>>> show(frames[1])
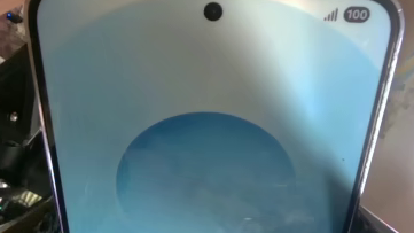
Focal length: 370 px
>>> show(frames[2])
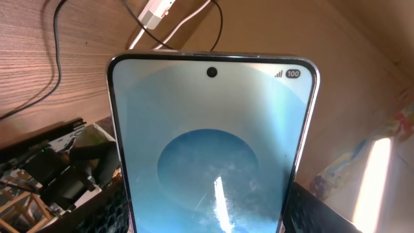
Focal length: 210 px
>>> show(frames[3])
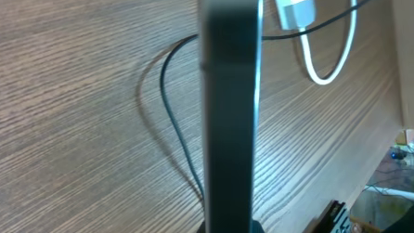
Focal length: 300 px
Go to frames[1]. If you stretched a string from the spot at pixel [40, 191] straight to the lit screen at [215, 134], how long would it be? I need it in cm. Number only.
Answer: 42.2
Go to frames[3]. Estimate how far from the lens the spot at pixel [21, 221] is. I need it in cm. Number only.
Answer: 21.9
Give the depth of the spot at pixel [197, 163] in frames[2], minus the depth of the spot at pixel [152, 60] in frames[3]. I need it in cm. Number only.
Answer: -19.8
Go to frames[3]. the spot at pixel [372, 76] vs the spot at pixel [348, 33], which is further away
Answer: spot at pixel [372, 76]
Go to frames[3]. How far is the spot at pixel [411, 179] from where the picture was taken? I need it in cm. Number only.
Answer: 211.3
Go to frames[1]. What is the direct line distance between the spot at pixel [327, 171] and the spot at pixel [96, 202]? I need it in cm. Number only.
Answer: 5.3
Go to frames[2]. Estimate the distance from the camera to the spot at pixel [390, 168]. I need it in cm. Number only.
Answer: 194.8
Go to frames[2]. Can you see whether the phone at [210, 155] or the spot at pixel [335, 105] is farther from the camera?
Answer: spot at pixel [335, 105]
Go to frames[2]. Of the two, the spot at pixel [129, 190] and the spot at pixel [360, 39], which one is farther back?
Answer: spot at pixel [360, 39]
